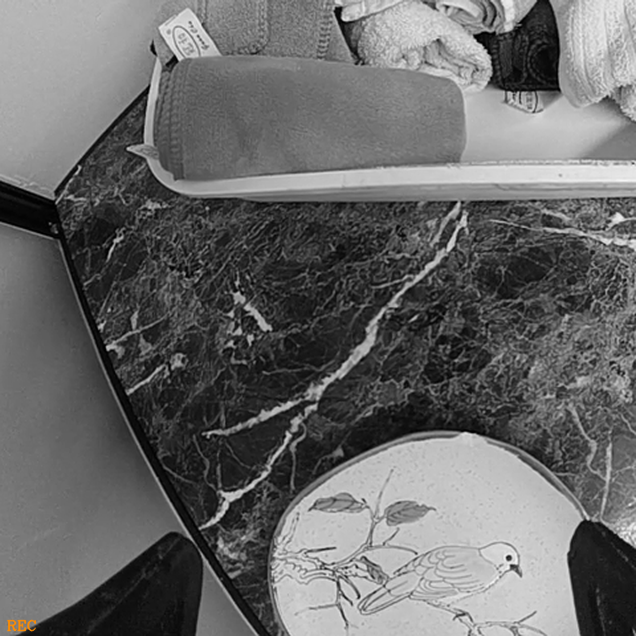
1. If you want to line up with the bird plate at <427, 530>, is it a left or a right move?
right
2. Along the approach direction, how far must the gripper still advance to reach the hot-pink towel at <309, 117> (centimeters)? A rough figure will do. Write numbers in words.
fifteen centimetres
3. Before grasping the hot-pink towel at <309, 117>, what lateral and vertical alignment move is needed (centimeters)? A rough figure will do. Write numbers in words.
left three centimetres, then up nine centimetres
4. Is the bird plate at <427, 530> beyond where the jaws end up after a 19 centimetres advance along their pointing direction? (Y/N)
N
